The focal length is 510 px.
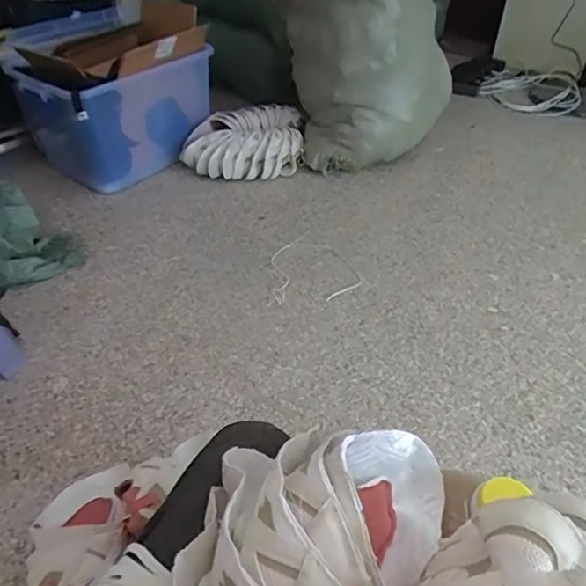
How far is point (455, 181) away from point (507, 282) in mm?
465

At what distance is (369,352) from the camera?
3.905ft

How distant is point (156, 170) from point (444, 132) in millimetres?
1054

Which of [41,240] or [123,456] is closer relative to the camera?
[123,456]

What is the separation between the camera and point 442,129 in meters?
1.89

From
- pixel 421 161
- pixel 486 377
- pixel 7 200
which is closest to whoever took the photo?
pixel 486 377

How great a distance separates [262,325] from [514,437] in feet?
1.96

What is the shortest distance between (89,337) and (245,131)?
34.50 inches

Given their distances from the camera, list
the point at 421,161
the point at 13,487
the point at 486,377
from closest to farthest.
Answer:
the point at 13,487
the point at 486,377
the point at 421,161

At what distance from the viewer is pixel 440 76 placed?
5.483ft

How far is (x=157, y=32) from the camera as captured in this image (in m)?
1.43

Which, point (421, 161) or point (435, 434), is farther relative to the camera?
point (421, 161)

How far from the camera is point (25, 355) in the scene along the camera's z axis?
3.806ft

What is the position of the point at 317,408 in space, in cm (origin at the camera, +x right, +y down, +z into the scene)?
(5.1, 24.2, 107.0)

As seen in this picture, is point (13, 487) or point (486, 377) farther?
point (486, 377)

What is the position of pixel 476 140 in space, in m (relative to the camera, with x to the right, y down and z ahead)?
(0.675, -0.562, 1.883)

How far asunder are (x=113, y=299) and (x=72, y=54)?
2.396 feet

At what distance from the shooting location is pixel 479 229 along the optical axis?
1503 millimetres

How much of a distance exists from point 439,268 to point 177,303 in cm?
70.3

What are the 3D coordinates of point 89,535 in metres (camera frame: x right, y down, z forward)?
(-0.293, 0.349, 0.736)

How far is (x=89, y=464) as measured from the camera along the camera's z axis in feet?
3.23

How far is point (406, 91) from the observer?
157.0 centimetres

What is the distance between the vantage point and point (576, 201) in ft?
5.27
